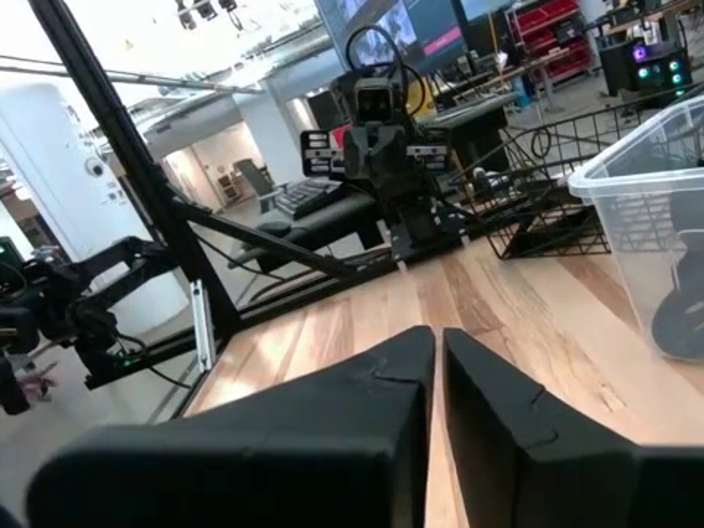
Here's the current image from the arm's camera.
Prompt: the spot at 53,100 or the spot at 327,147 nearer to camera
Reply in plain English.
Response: In this photo, of the spot at 53,100 and the spot at 327,147, the one closer to the camera is the spot at 327,147.

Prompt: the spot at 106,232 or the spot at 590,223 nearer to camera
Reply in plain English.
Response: In this photo, of the spot at 106,232 and the spot at 590,223, the one closer to the camera is the spot at 590,223.

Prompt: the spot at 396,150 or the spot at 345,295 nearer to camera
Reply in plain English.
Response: In this photo, of the spot at 396,150 and the spot at 345,295, the one closer to the camera is the spot at 396,150.

